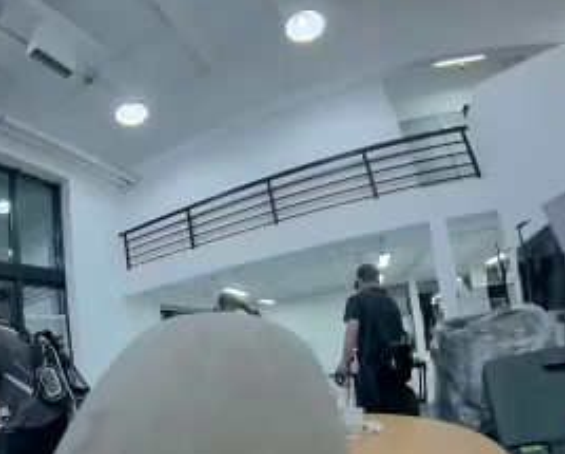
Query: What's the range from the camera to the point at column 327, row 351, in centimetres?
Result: approx. 751.7 centimetres
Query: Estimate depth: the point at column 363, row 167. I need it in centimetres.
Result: approx. 515.5 centimetres
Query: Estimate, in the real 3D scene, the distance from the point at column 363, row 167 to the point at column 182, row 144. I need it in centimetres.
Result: approx. 328.2 centimetres
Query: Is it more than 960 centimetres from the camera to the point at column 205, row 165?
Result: no
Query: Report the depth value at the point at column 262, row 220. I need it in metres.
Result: approx. 5.218 metres
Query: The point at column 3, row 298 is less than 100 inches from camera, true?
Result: no
